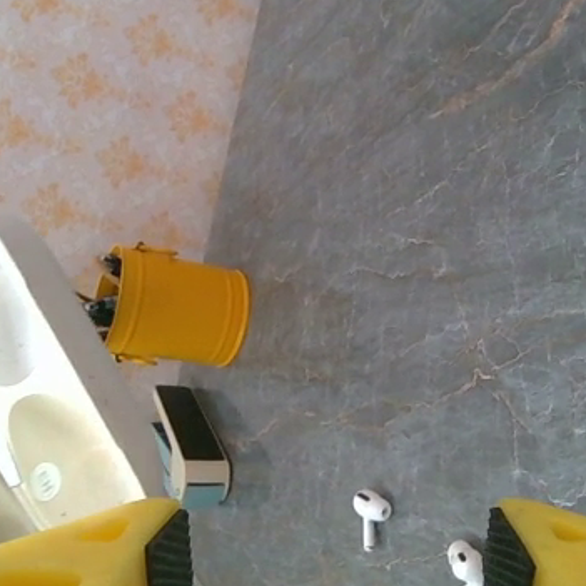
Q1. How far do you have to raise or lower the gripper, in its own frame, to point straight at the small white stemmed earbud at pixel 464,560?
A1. down by 0.179 m

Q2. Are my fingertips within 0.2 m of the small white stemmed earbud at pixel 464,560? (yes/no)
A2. no

